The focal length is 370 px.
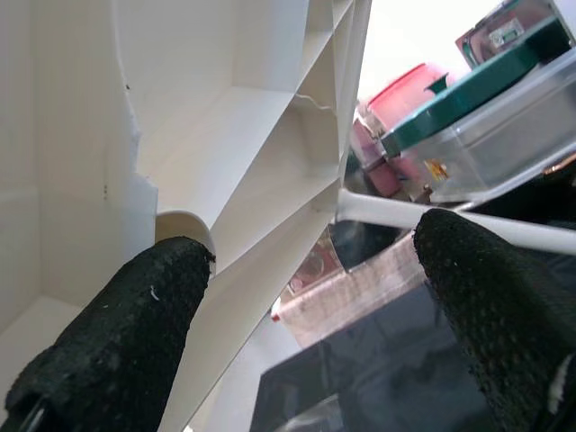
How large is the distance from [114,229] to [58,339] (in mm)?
36

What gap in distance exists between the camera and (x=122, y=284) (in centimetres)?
7.0

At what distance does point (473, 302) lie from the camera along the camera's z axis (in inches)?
2.89

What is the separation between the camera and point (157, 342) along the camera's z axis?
6.9 centimetres

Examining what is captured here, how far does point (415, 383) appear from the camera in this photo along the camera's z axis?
0.431 metres

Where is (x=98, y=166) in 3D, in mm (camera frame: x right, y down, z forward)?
(-45, -11, 85)

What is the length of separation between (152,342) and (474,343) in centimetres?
6.2

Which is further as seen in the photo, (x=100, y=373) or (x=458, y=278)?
(x=458, y=278)

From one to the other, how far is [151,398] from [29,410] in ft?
0.067

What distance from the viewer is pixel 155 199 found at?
0.289ft

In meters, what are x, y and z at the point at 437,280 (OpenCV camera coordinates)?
(0.036, 0.017, 0.090)

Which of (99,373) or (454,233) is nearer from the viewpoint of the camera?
(99,373)

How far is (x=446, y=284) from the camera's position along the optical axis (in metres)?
0.085

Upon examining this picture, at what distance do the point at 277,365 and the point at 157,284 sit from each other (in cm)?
68.1

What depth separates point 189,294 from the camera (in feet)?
0.279

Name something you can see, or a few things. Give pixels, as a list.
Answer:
- white ribbed tabletop underside (261,136)

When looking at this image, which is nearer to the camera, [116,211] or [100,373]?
[100,373]

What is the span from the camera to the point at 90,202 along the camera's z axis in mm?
90
